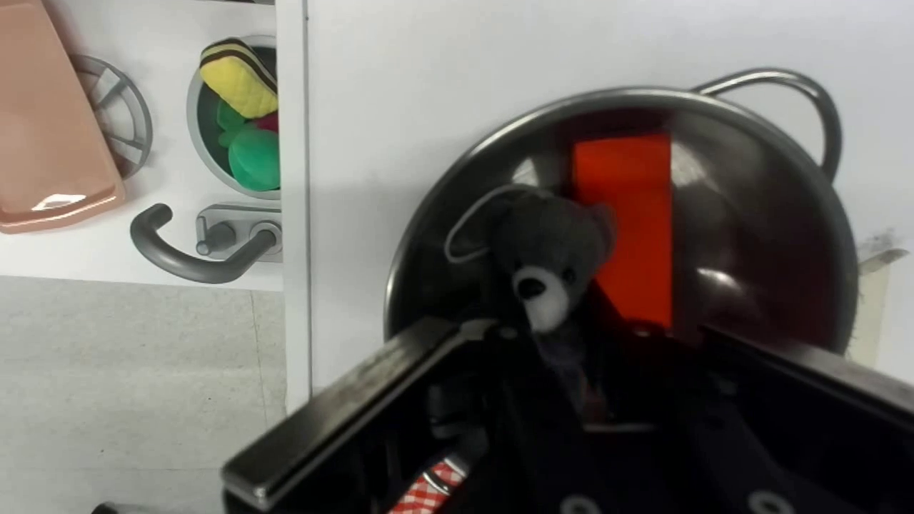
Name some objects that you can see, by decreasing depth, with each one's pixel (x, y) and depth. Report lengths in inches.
1. metal bowl: [202, 103]; 21.4 in
2. pink plastic tray: [58, 168]; 21.3 in
3. green plastic toy: [253, 153]; 21.2 in
4. yellow plush toy: [229, 66]; 19.4 in
5. orange rectangular block: [630, 175]; 6.3 in

